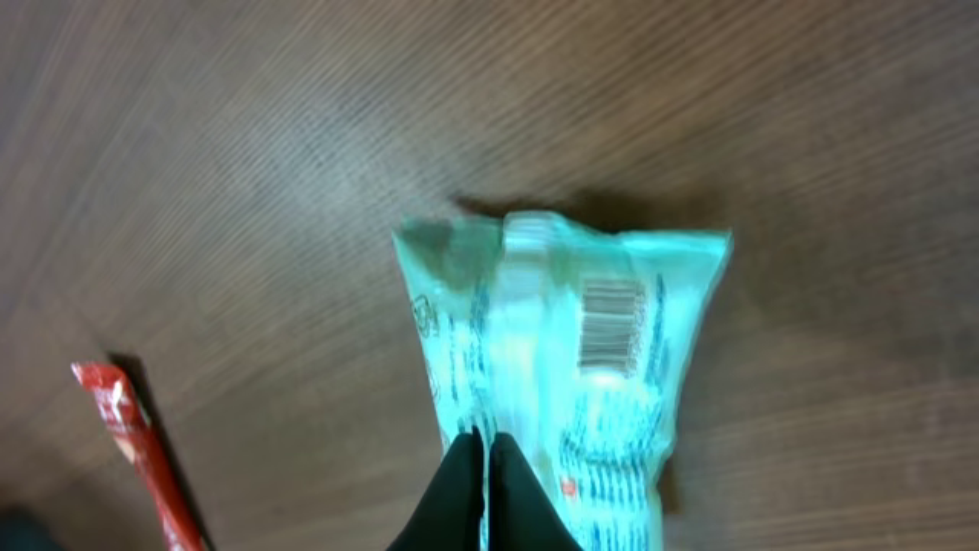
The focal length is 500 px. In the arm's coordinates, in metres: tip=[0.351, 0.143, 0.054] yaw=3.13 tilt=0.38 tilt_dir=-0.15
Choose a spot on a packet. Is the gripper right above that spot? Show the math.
Packet: pixel (559, 305)
Spot straight below the gripper: (532, 369)
Gap right in the image ≈ 0.005 m
Gap up in the image ≈ 0.018 m
Image right, in the arm's axes = (cos(yaw), sin(yaw)) = (cos(3.13), sin(3.13)) = (-1.000, 0.012)
Image up, in the arm's axes = (-sin(yaw), cos(yaw)) = (-0.012, -1.000)
Move = gap right × image right + gap up × image up = 0.005 × (-1.000, 0.012) + 0.018 × (-0.012, -1.000) = (-0.005, -0.018) m
New position = tip + move = (0.351, 0.143) + (-0.005, -0.018) = (0.346, 0.125) m
Distance to move = √((-0.005)² + (-0.018)²) = 0.019 m
Lined up (within 0.02 m)? 0.019 < 0.02, so yes
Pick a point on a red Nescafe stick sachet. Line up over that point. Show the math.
Red Nescafe stick sachet: pixel (103, 380)
Spot straight below the gripper: (532, 369)
Gap right in the image ≈ -0.236 m
Gap up in the image ≈ -0.078 m
Image right, in the arm's axes = (cos(yaw), sin(yaw)) = (cos(3.13), sin(3.13)) = (-1.000, 0.012)
Image up, in the arm's axes = (-sin(yaw), cos(yaw)) = (-0.012, -1.000)
Move = gap right × image right + gap up × image up = -0.236 × (-1.000, 0.012) + (-0.078) × (-0.012, -1.000) = (0.237, 0.075) m
New position = tip + move = (0.351, 0.143) + (0.237, 0.075) = (0.588, 0.218) m
Distance to move = √(0.237² + 0.075²) = 0.249 m
Lined up before the move (within 0.02 m)? 0.249 ≥ 0.02, so no
